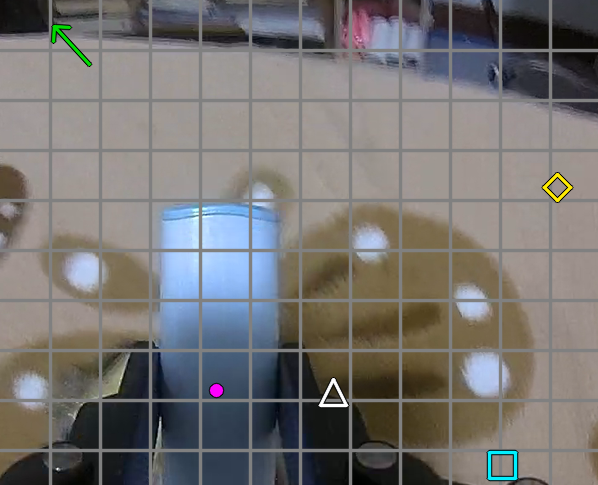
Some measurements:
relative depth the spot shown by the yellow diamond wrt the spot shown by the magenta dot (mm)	247
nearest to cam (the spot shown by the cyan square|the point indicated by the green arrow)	spot shown by the cyan square
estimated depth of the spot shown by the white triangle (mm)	264
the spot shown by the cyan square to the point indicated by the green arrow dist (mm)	1279
